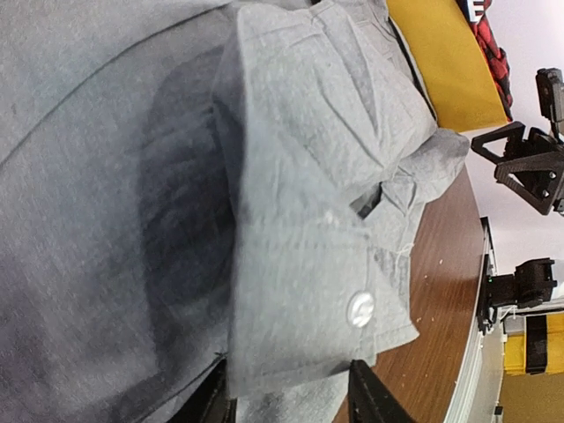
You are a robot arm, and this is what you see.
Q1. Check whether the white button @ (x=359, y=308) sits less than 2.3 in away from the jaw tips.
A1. yes

